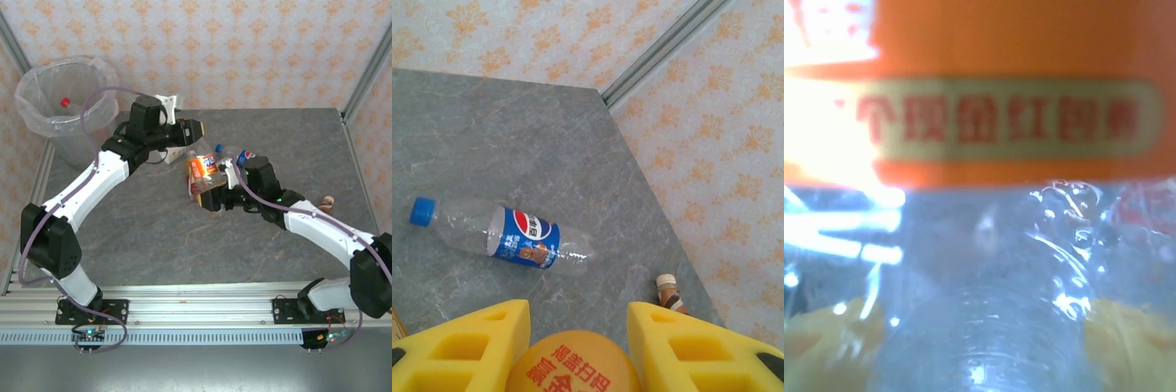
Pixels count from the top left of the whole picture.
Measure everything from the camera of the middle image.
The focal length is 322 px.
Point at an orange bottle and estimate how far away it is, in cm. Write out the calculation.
Pixel: (574, 368)
Edge pixels: (518, 361), (629, 361)
Size in pixels = 629 − 518 = 111 px
Actual size ≈ 2.7 cm
Distance = focal length × actual size / size in pixels = 322 × 2.7 / 111 = 7.8 cm
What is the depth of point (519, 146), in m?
0.515
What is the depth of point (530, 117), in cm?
56.3
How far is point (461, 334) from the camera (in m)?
0.071
